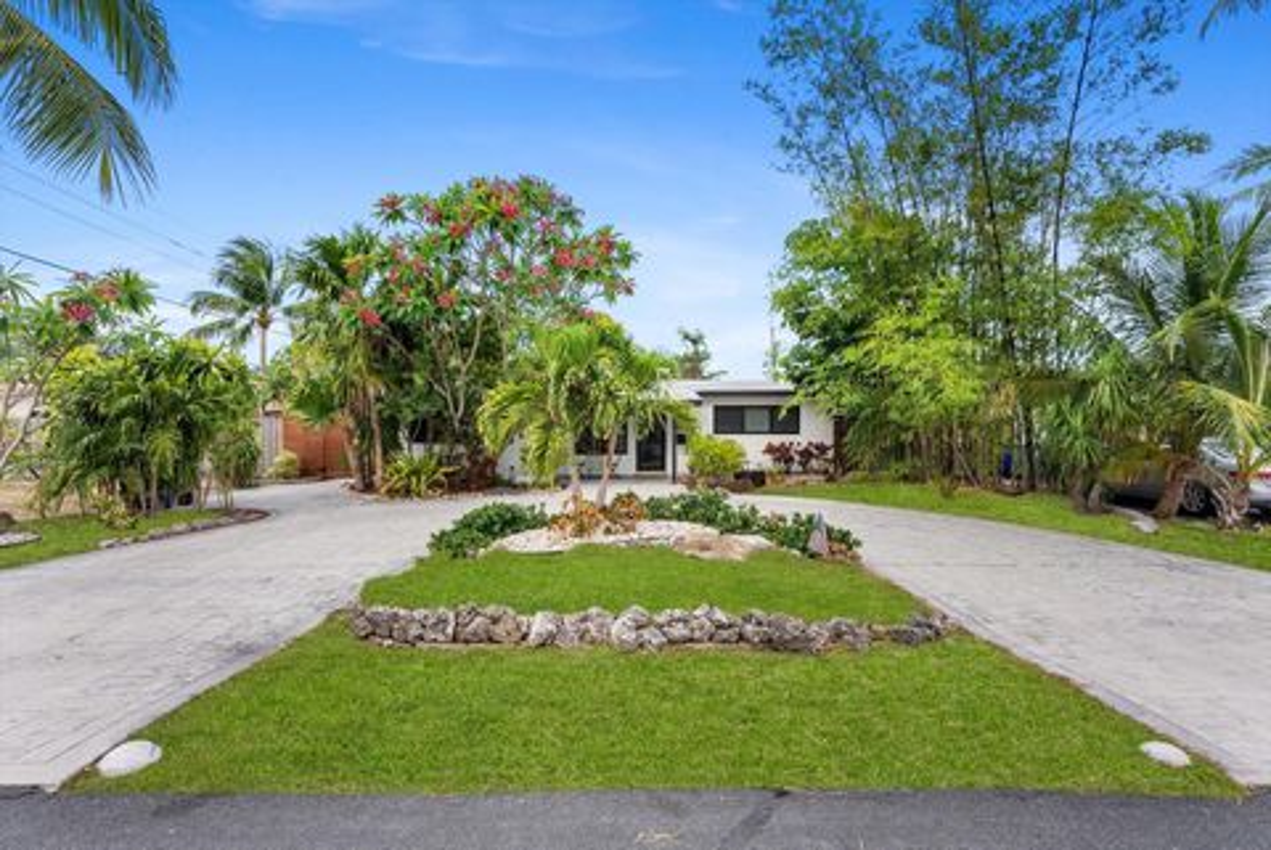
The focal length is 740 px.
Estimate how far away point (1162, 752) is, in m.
2.947
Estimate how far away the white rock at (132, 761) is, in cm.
289.8
